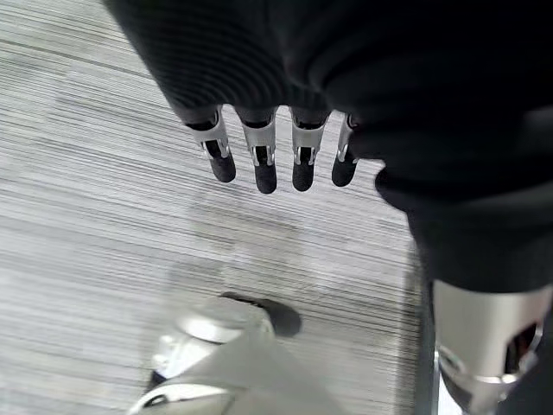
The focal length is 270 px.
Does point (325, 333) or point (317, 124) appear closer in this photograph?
point (317, 124)

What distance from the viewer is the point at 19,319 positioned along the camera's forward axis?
485mm

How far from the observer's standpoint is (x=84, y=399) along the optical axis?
48.4 centimetres

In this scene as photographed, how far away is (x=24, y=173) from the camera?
0.50 meters

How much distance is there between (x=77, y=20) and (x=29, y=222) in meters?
0.41

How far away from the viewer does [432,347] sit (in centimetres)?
52.3

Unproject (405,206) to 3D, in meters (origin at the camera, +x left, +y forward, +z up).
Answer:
(-0.030, 0.065, 0.004)

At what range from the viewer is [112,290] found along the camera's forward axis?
1.652 feet

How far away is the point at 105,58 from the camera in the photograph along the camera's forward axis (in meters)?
0.54

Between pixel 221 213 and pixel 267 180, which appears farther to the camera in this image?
pixel 221 213

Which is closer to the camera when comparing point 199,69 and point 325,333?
point 199,69

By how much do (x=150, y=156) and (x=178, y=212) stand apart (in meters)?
0.12

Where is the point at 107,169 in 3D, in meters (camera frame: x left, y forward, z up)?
(0.335, 0.520, 0.104)

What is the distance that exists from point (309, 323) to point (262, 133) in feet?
1.53

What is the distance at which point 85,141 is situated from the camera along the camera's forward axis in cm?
52.0

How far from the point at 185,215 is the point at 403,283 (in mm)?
456

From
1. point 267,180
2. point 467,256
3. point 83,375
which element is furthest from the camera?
point 83,375

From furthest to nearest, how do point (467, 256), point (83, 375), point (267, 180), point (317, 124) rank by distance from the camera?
point (83, 375)
point (267, 180)
point (317, 124)
point (467, 256)

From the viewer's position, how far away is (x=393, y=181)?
66 mm

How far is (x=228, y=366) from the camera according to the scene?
0.808 feet

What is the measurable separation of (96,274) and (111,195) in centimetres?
14.9

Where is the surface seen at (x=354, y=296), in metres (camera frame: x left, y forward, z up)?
(-0.144, 0.540, -0.148)

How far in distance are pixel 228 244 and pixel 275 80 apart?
472 millimetres
